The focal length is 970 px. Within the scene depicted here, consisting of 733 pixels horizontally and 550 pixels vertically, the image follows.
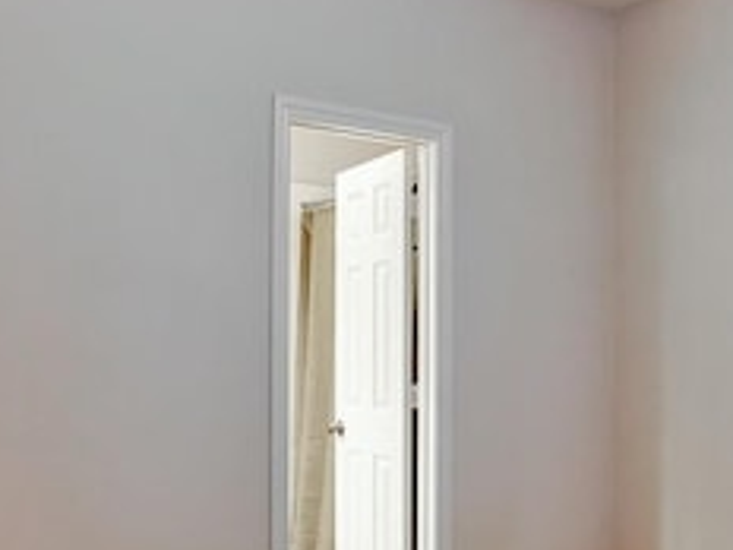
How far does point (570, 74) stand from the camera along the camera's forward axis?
160 inches

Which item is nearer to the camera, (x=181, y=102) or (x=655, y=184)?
(x=181, y=102)

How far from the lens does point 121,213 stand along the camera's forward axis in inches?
120

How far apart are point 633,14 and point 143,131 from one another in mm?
2172

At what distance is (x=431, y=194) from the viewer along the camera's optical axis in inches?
145

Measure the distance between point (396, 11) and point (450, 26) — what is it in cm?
24

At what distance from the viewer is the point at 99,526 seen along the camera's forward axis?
2.94m

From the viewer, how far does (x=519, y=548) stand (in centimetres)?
376

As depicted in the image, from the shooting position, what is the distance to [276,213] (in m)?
3.29

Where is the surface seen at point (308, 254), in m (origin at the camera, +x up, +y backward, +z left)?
(0.09, -5.15, 0.30)

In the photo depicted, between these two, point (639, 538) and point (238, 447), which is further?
point (639, 538)

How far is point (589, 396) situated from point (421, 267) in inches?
37.7

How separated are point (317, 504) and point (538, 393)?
1599 mm

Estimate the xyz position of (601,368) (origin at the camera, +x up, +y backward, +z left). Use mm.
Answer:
(-404, -4040, -1006)

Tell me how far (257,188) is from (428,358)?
919 mm

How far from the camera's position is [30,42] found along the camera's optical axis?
2.97m

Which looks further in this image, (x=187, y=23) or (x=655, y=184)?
(x=655, y=184)

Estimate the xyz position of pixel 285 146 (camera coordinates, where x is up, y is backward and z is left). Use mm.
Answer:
(418, -3351, 263)

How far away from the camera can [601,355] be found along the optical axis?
159 inches

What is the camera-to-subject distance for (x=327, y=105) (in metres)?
3.44

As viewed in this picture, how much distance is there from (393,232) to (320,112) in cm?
64
